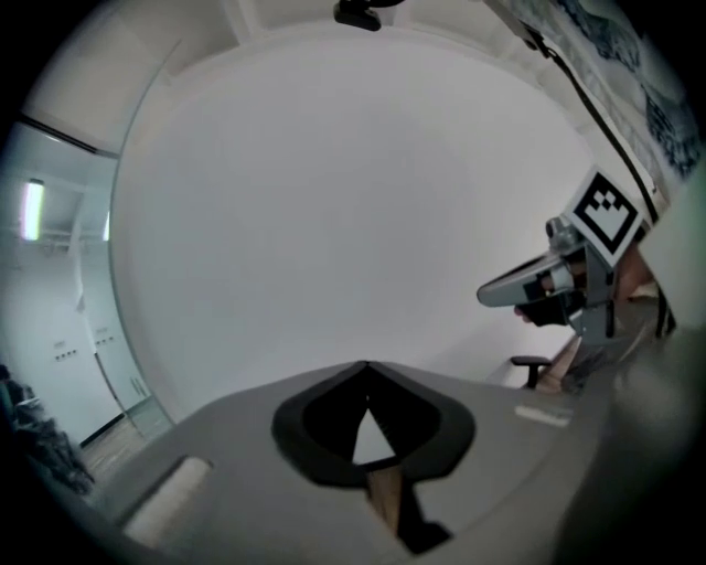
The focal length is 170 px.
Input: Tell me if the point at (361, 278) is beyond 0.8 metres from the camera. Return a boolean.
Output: false
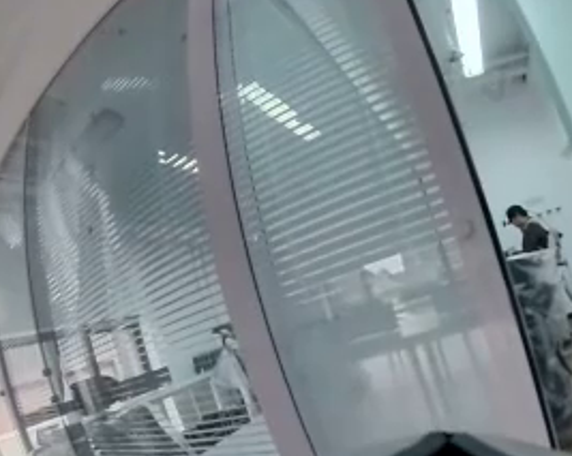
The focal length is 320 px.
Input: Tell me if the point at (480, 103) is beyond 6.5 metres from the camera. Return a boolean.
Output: false
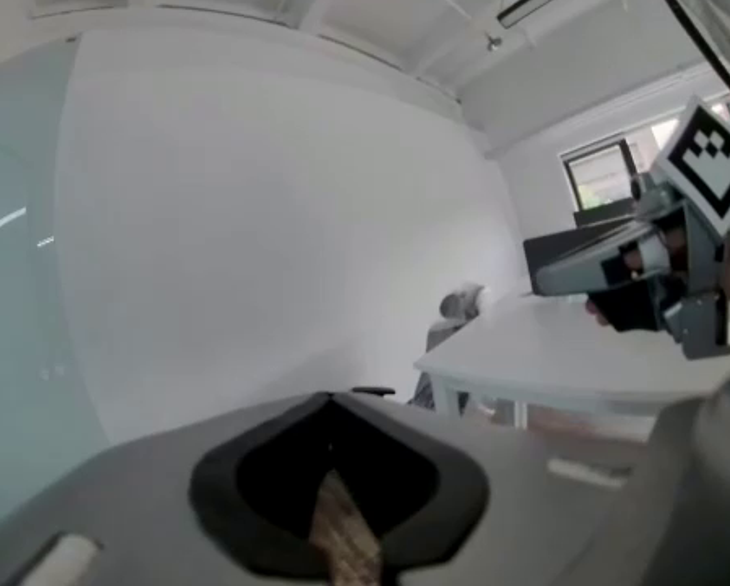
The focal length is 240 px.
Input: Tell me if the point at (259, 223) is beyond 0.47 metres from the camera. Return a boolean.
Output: true
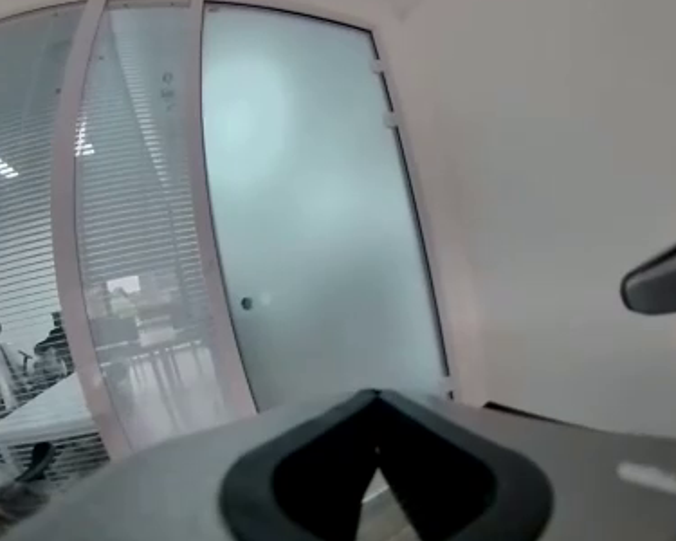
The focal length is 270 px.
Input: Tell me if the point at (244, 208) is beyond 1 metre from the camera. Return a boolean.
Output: false
